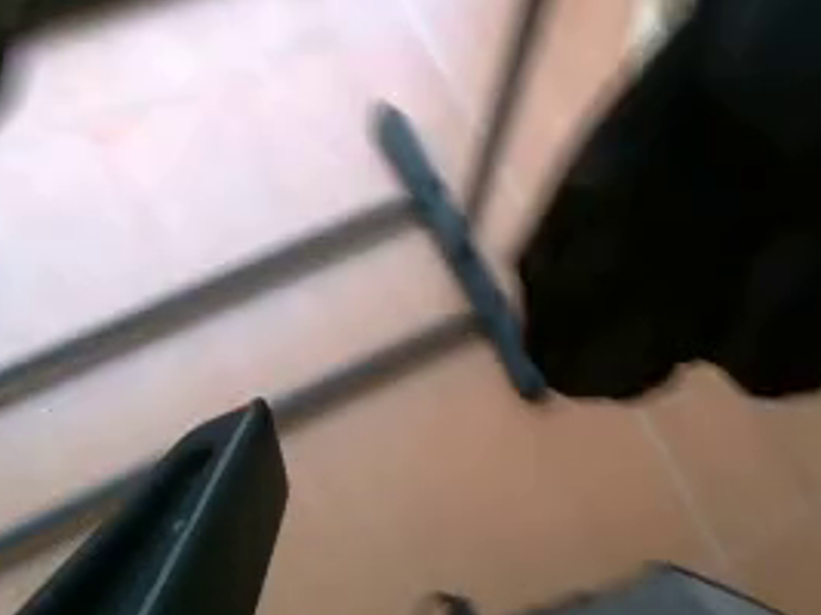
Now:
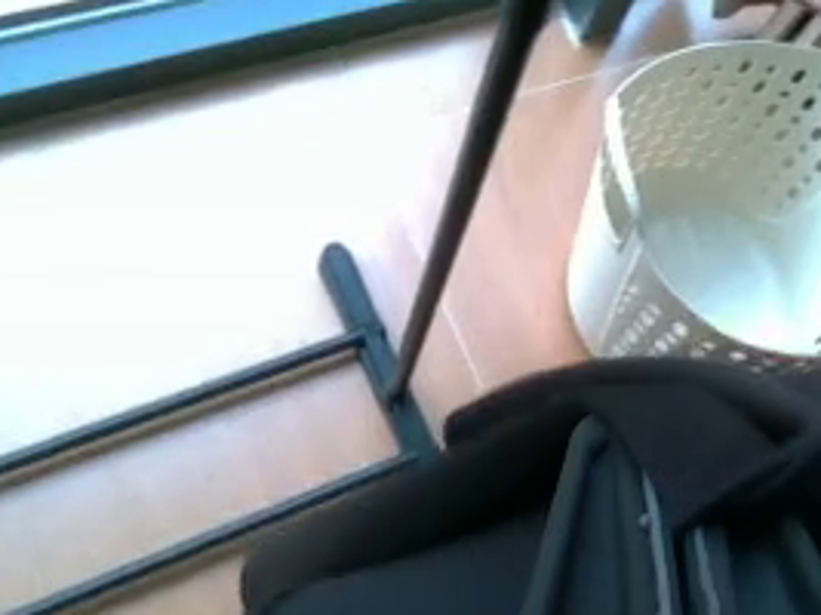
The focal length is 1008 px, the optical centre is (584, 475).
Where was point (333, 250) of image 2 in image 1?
[381, 108]
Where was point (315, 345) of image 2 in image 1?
[374, 208]
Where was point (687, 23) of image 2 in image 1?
out of view
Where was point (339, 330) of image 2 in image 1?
[396, 189]
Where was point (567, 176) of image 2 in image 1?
[602, 29]
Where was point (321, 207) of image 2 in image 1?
[367, 71]
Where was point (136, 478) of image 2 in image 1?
[218, 345]
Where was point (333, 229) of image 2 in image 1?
[382, 91]
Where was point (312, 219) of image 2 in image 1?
[360, 84]
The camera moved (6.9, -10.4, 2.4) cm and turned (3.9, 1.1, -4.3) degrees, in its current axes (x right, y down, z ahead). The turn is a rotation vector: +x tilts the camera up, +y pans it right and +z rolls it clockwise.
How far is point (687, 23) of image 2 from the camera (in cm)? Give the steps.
Same point in image 1: out of view, so can't triangulate
Depth by eye ≈ 154.2 cm
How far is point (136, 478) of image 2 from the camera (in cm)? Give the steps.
Same point in image 1: (218, 345)
Lens distortion: small
With the camera's turn undone = (218, 345) rotated by (-3.9, -1.1, 4.3) degrees = (207, 386)
Parallax in y = 386 - 478 = -92 px
Pixels from centre = 386 - 475 = -89 px
Depth = (focal length · move down - pixels from centre · move ahead) / parallax = (1008 · (-10.4) - (-89) · 2.4) / (-92) = (-10483.2 - (-213.6)) / (-92) = -10269.6 / (-92) = 111.6 cm
